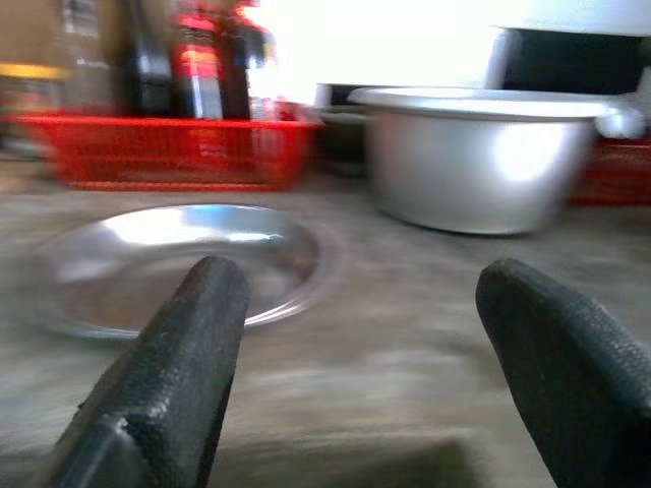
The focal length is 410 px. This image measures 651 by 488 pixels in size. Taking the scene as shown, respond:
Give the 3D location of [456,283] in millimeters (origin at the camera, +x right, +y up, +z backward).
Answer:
(98, -33, -313)

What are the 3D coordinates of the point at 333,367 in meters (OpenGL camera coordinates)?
(0.004, -0.068, -0.220)

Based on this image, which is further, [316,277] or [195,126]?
[195,126]

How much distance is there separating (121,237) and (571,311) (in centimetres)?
28.6

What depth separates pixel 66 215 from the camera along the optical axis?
407 mm

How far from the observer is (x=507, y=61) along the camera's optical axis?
2.221 feet

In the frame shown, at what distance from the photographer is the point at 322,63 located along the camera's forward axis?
0.66 metres

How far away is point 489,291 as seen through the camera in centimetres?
9.7

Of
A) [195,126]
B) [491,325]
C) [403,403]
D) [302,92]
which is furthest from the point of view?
[302,92]

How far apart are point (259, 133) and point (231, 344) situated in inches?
15.91

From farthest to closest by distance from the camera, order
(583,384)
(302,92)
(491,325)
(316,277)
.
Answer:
(302,92) → (316,277) → (491,325) → (583,384)

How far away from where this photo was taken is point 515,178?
1.163 ft

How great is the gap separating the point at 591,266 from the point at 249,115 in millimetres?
373

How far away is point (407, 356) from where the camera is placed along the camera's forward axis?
0.23 meters

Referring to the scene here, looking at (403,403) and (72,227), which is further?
(72,227)

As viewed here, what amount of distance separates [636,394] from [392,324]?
0.671 feet

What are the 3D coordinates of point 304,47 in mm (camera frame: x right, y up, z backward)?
(-34, 304, -653)

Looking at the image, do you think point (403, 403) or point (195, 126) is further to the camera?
point (195, 126)

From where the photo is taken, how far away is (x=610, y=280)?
331 mm

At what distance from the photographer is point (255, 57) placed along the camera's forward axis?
45.3cm

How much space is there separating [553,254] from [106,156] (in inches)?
18.63

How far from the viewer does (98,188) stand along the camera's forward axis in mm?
482

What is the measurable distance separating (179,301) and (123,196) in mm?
442
